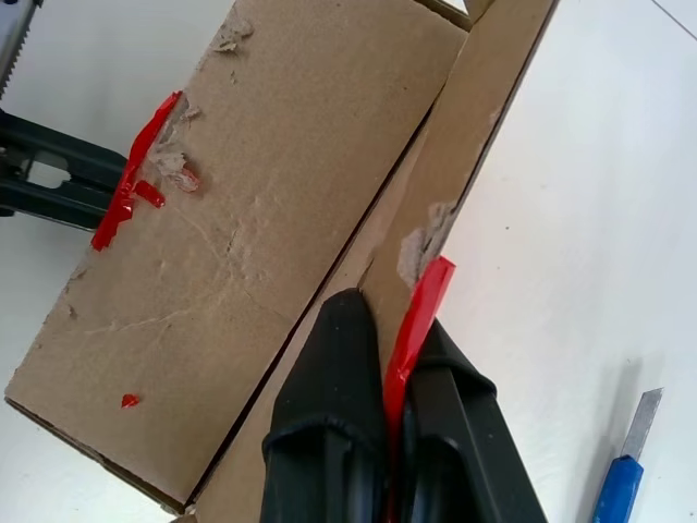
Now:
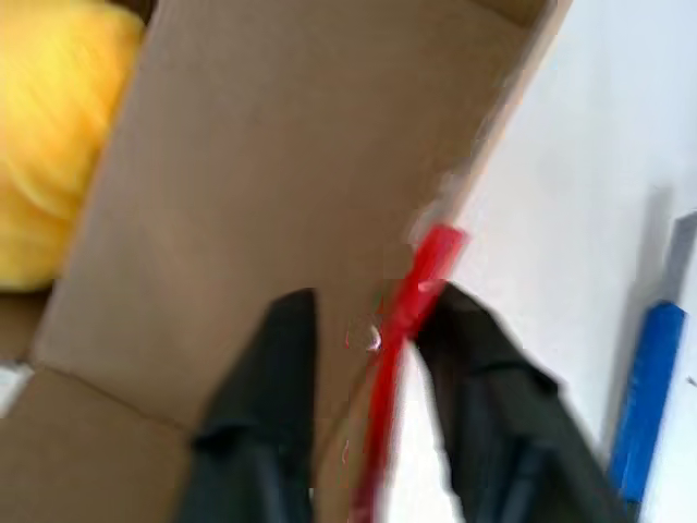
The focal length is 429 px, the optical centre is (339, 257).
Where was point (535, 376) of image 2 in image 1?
on the gripper
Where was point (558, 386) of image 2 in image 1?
on the gripper
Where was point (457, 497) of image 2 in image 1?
on the gripper
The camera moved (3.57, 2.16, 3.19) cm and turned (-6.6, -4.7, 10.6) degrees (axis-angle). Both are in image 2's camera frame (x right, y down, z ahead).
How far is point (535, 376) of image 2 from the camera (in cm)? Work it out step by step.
Match in image 1: it moves with the camera, so can't triangulate
Depth by eye ≈ 6.6 cm
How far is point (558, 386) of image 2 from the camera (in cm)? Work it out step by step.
Match in image 1: it moves with the camera, so can't triangulate
Depth by eye ≈ 6.5 cm
